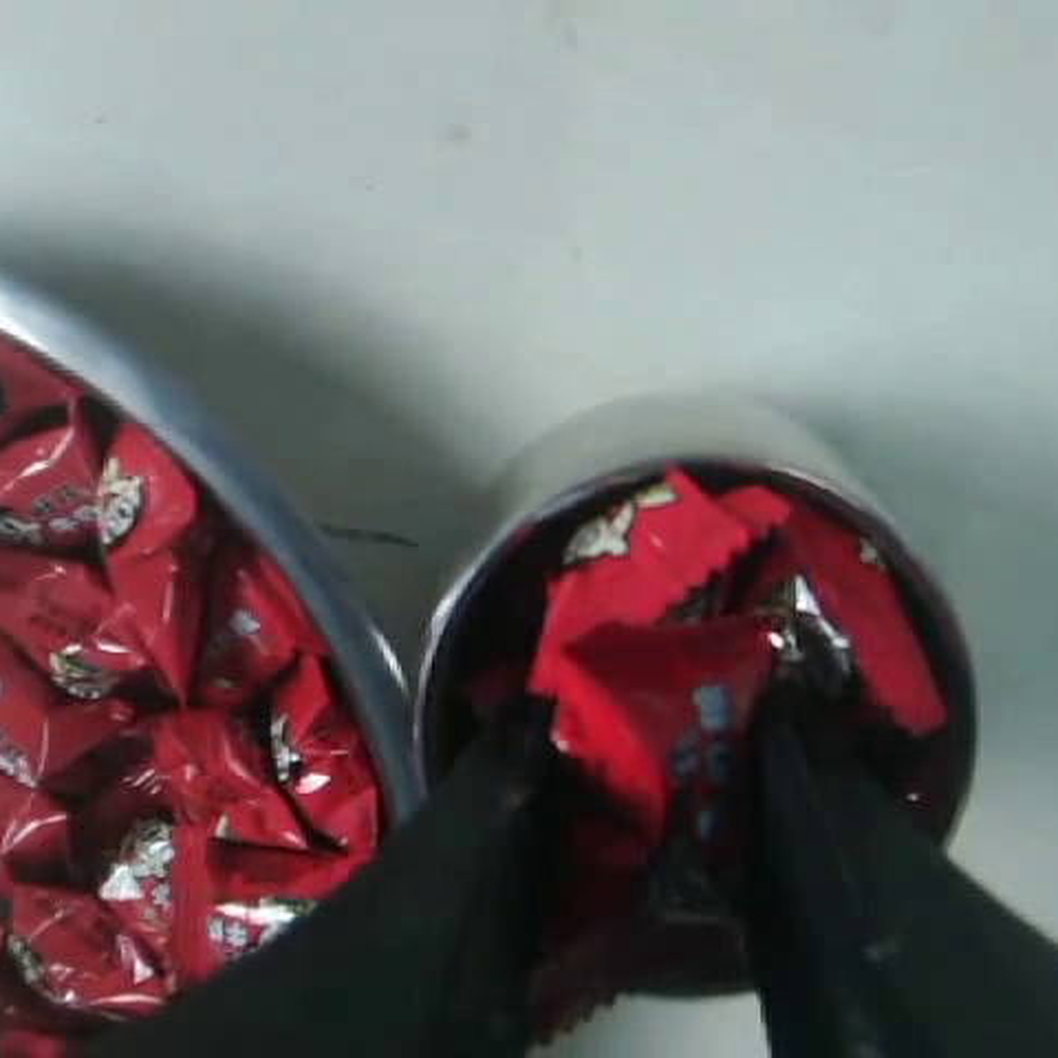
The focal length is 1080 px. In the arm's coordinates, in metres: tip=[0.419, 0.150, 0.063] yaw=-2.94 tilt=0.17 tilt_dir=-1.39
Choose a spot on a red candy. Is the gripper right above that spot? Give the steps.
Red candy: at (31, 494)
Where the gripper would land: (657, 771)
Error right in the picture ≈ -0.101 m
Error up in the picture ≈ 0.016 m
Picture right, in the arm's axes = (cos(yaw), sin(yaw)) = (cos(-2.94), sin(-2.94)) = (-0.980, -0.200)
Picture up, in the arm's axes = (-sin(yaw), cos(yaw)) = (0.200, -0.980)
Move = error right * picture right + error up * picture up = -0.101 * (-0.980, -0.200) + 0.016 * (0.200, -0.980) = (0.102, 0.005) m
New position = tip + move = (0.419, 0.150) + (0.102, 0.005) = (0.521, 0.155) m
Distance to move = sqrt(0.102^2 + 0.005^2) = 0.102 m
Lined up (within 0.02 m)? 0.102 >= 0.02, so no
